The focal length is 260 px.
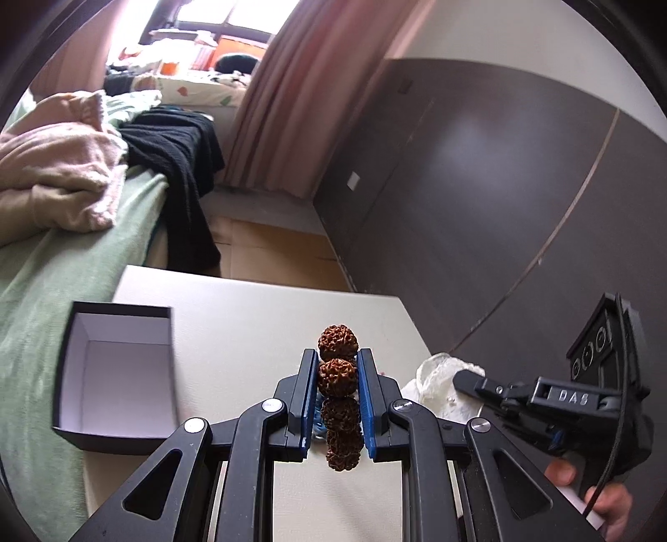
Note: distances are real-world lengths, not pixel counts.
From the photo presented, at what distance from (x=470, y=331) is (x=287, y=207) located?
1296 mm

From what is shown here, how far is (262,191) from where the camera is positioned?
1.560m

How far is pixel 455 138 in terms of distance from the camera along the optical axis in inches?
28.25

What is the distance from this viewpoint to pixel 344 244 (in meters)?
1.302

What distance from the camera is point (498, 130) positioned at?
56.9 cm

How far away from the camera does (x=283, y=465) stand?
18.1 cm

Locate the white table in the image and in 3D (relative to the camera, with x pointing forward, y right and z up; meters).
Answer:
[250,317], at (0.289, -0.099, -0.033)

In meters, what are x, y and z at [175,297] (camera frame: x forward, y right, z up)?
(0.255, -0.185, -0.010)

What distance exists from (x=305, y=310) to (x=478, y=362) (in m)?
0.543

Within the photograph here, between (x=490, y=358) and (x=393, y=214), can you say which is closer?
(x=490, y=358)

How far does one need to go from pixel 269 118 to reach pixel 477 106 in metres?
1.056

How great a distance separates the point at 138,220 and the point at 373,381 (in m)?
0.447

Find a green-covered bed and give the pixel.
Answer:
(63,271)

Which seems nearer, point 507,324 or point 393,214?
point 507,324

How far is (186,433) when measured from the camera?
0.062m

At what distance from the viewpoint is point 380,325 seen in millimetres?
375

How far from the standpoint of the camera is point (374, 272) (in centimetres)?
106.5

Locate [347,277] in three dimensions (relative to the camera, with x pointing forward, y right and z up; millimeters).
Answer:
(1241, 61, 59)

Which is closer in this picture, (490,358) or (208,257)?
(490,358)
